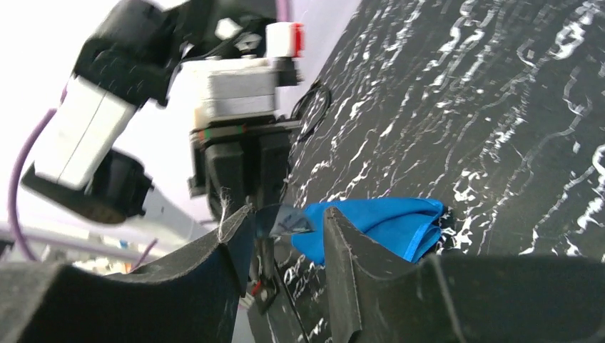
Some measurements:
(1) For this photo, is pixel [26, 19] or pixel [49, 246] closer to the camera?
A: pixel [26, 19] B: pixel [49, 246]
Solution: A
(2) Looking at this photo, what's the depth of pixel [392, 271]?
A: 7.0 cm B: 4.7 cm
Solution: A
(3) Check whether pixel [217, 260] lies at a greater depth than pixel [268, 45].
A: No B: Yes
Solution: A
(4) Say the depth of pixel [417, 212].
A: 39.4 cm B: 60.4 cm
Solution: A
(5) Estimate the distance from the camera to pixel [324, 71].
A: 121.9 cm B: 82.1 cm C: 55.3 cm D: 181.0 cm
Solution: B
